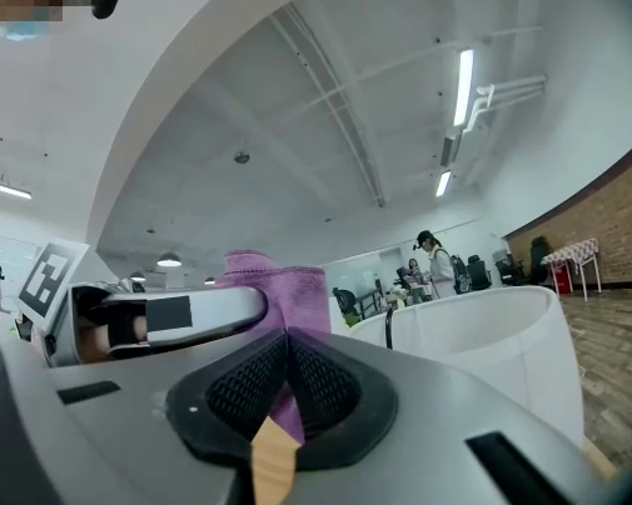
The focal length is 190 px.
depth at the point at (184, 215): 410 cm.
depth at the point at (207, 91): 160 cm.
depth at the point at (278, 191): 416 cm.
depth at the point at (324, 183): 428 cm.
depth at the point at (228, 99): 181 cm.
